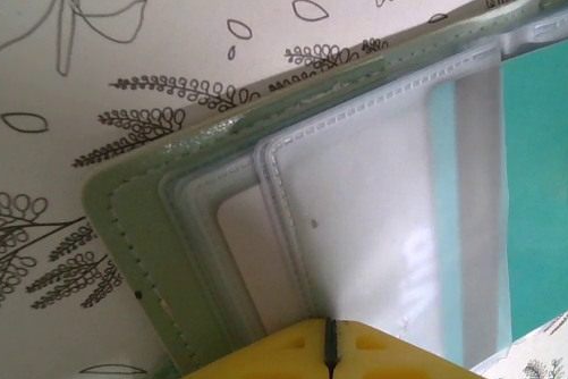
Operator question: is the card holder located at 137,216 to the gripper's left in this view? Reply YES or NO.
YES.
